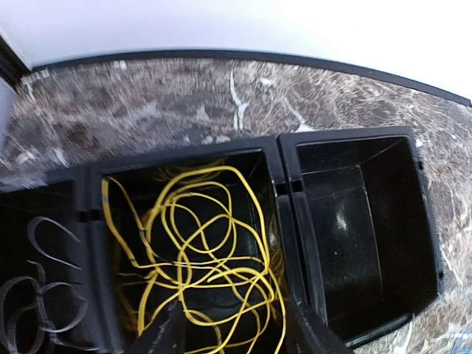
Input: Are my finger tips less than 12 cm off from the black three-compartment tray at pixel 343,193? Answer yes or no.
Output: No
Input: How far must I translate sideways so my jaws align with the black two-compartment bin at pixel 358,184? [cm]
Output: That's 12.6 cm to the right.
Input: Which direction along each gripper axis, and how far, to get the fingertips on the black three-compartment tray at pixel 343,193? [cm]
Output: Move the gripper 10.7 cm to the right, 2.0 cm down and 14.2 cm forward.
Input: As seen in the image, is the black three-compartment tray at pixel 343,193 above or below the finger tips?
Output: The black three-compartment tray at pixel 343,193 appears above the finger tips in the image.
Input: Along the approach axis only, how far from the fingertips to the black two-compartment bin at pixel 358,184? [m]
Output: 0.149 m in the pointing direction.
